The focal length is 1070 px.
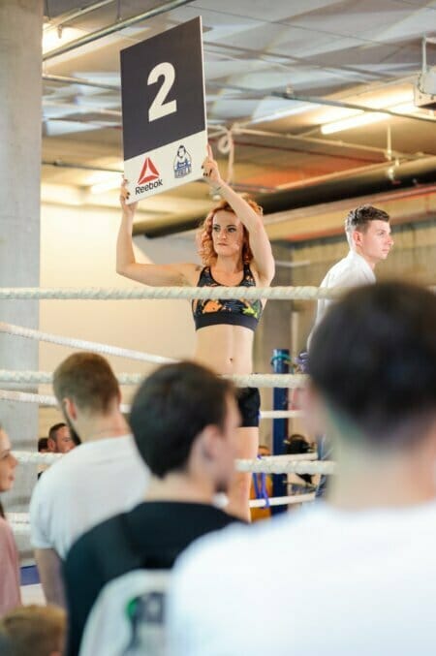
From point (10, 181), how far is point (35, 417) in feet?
4.06

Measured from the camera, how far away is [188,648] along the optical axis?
85 centimetres

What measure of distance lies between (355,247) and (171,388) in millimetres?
2768

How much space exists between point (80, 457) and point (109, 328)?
10263mm

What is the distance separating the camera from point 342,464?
856mm

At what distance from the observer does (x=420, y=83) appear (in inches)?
276

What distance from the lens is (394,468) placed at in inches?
32.5

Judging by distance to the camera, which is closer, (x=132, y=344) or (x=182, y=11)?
(x=182, y=11)

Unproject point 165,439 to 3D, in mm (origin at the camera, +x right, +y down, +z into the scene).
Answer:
(-64, 136, 1296)

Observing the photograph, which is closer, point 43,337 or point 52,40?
point 43,337

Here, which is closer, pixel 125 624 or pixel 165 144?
pixel 125 624

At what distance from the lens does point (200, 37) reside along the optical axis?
3615mm

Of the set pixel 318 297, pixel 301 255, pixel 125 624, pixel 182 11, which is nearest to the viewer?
pixel 125 624

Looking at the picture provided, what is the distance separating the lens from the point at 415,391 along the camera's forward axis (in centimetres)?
83

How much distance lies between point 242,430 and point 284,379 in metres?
0.42

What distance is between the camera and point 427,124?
9.36 m

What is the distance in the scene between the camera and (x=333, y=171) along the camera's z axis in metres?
11.4

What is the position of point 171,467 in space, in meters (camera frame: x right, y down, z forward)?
(-0.06, 0.17, 1.30)

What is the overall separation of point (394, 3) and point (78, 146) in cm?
444

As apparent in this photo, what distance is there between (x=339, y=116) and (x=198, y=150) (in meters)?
5.74

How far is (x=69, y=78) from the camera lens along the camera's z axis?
7730mm

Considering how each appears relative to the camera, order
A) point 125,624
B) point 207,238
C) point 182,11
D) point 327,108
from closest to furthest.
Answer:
point 125,624 < point 207,238 < point 182,11 < point 327,108

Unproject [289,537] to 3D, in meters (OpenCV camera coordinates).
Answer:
(0.05, 0.16, 0.82)
